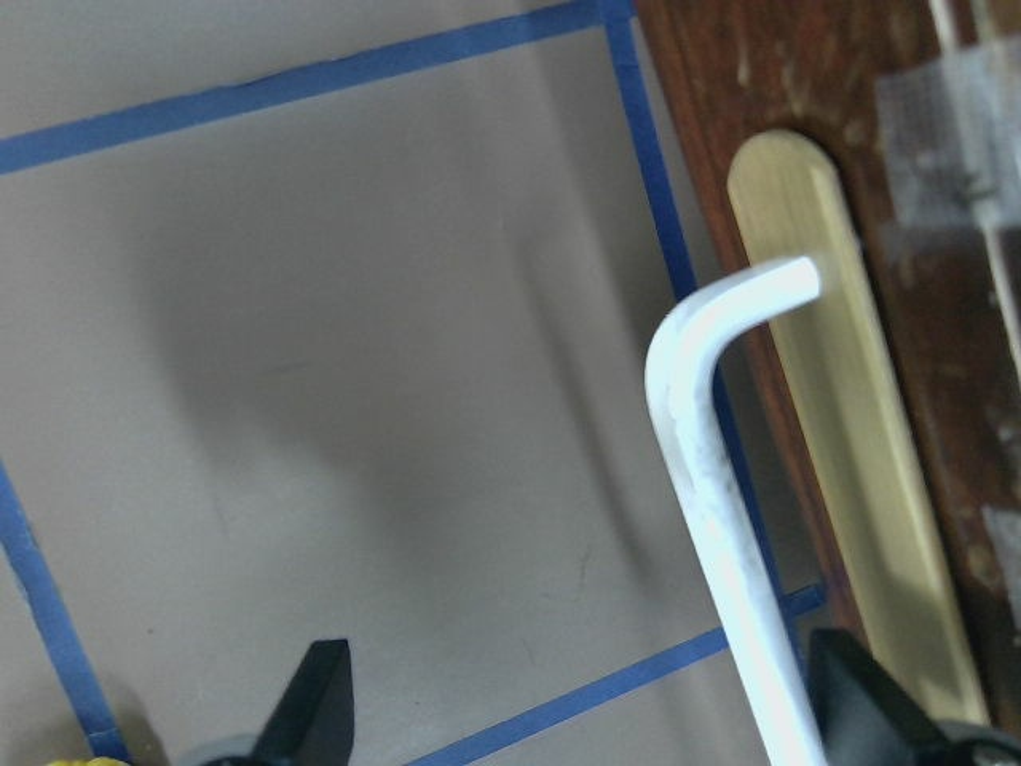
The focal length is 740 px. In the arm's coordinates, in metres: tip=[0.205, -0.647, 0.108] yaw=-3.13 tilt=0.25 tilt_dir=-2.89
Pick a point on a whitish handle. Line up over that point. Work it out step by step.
Whitish handle: at (718, 527)
Where the gripper would land: (477, 528)
Error right in the picture ≈ 0.012 m
Error up in the picture ≈ 0.036 m
Picture right, in the arm's axes = (cos(yaw), sin(yaw)) = (cos(-3.13), sin(-3.13)) = (-1.000, -0.012)
Picture up, in the arm's axes = (-sin(yaw), cos(yaw)) = (0.012, -1.000)
Move = error right × picture right + error up × picture up = 0.012 × (-1.000, -0.012) + 0.036 × (0.012, -1.000) = (-0.012, -0.036) m
Goal = tip + move = (0.205, -0.647) + (-0.012, -0.036) = (0.193, -0.683) m
Distance to move = √((-0.012)² + (-0.036)²) = 0.038 m
Lined up already (within 0.02 m)? 0.038 ≥ 0.02, so no
